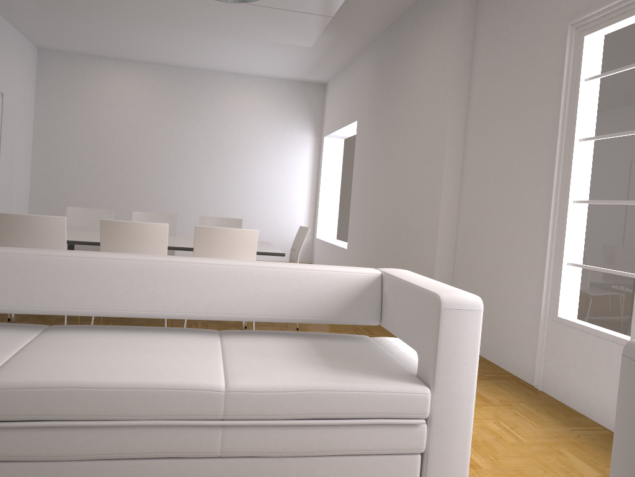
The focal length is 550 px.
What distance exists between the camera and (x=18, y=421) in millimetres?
1747

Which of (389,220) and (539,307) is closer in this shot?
(539,307)

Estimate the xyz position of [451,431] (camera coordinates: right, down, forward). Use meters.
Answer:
(0.50, 0.76, 2.04)

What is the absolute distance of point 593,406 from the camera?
10.7 feet

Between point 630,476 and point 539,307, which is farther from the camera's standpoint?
point 539,307

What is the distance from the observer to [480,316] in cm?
204

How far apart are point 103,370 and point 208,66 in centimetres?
886

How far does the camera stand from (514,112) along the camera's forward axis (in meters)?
4.34

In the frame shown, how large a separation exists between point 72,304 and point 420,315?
1450 mm

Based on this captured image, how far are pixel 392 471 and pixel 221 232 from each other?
7.99ft

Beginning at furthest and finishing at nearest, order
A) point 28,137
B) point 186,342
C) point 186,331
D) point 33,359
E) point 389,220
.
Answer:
point 28,137 > point 389,220 > point 186,331 > point 186,342 > point 33,359

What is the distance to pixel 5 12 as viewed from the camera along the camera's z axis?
25.3 feet

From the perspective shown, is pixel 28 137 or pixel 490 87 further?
pixel 28 137

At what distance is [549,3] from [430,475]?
343 centimetres

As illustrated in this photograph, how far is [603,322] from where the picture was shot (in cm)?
331

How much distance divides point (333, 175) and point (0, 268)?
336 inches

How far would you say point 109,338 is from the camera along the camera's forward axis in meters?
2.27

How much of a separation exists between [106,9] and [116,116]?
3.47 m

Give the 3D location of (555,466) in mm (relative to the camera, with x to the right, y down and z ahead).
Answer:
(1128, 1133, 2601)

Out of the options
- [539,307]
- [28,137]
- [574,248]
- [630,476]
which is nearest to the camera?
[630,476]

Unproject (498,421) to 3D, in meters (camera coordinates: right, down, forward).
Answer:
(1.03, 1.10, 3.13)

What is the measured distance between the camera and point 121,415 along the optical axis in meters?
1.79

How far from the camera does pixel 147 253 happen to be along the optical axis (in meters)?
4.04
